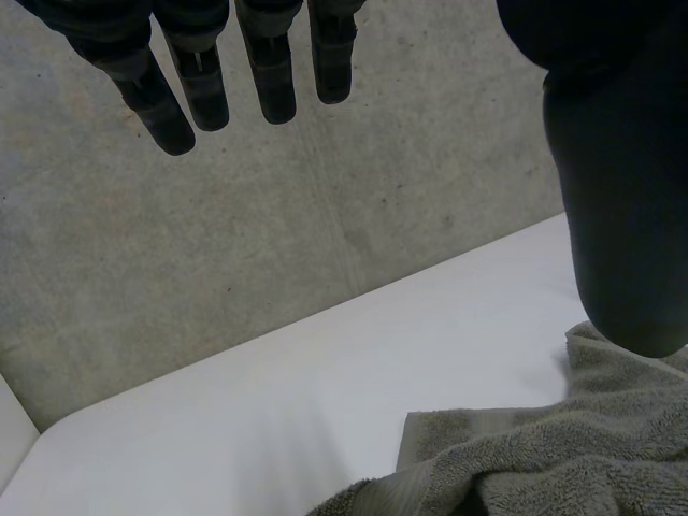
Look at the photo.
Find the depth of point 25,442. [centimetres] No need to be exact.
61

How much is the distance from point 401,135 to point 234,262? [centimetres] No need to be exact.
36

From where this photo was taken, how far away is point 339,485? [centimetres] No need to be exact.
39

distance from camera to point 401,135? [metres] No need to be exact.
0.74

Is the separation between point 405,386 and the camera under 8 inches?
No.

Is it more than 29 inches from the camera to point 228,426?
No.

